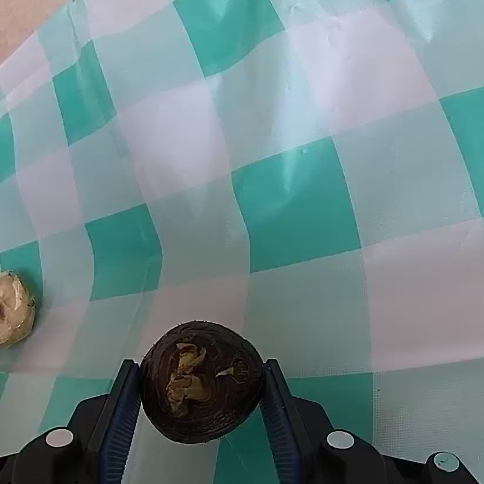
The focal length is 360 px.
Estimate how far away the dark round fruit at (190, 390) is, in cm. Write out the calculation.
Physical size ≈ 4.0 cm
Endpoints: (155, 426), (243, 338)
Apparent size = √((243 − 155)² + (426 − 338)²) = 124 px
Depth = focal length × physical size / apparent size = 360 × 4.0 / 124 = 11.6 cm
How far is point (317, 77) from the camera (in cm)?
14.7
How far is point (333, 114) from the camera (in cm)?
15.0
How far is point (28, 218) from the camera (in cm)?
26.4
